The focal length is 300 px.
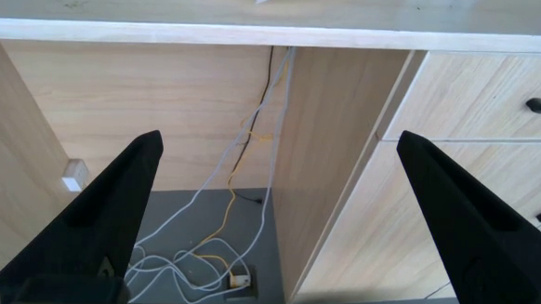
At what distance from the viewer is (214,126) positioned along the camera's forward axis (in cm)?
106.8

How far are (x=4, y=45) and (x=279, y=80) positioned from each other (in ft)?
2.432

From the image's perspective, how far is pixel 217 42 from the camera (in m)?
0.282

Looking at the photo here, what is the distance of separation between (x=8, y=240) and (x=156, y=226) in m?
0.475

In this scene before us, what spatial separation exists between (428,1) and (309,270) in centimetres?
62.3

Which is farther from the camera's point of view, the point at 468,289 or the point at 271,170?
the point at 271,170

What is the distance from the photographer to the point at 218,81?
0.935 metres

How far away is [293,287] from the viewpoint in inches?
36.77

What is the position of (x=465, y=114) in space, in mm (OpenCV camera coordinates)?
(246, -47, 395)

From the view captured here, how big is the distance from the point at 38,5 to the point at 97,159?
976 mm

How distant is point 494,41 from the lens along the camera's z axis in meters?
0.317

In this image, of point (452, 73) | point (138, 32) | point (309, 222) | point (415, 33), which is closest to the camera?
point (138, 32)

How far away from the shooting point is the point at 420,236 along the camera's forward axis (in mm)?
662

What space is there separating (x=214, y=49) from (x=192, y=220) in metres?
0.689

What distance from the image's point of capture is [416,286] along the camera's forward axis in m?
0.935

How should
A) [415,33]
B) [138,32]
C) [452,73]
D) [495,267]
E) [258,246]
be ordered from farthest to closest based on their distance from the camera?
1. [258,246]
2. [452,73]
3. [415,33]
4. [138,32]
5. [495,267]

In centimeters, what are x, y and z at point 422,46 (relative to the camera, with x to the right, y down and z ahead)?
(15.2, -10.4, 31.1)

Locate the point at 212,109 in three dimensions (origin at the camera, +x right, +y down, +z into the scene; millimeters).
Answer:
(-187, -138, 1012)

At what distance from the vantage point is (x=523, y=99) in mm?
386

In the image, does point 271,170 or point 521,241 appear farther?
point 271,170

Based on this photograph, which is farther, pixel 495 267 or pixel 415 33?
pixel 415 33

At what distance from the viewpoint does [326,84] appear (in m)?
0.625

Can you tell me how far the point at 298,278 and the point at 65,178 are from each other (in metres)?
0.869
